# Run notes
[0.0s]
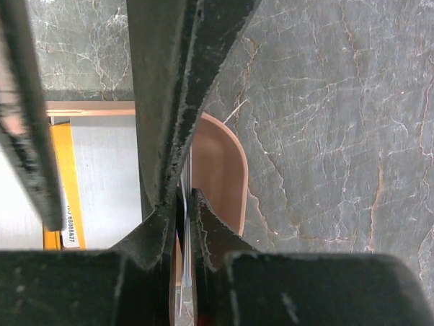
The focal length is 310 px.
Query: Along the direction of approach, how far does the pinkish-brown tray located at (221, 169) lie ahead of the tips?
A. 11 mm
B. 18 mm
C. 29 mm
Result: C
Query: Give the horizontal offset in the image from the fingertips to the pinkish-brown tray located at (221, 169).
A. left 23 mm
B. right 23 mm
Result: B
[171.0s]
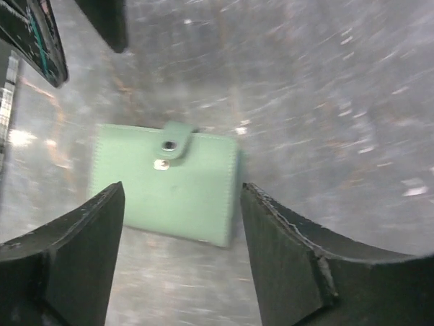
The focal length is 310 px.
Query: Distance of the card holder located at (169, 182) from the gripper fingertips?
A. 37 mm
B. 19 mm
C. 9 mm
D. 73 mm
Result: D
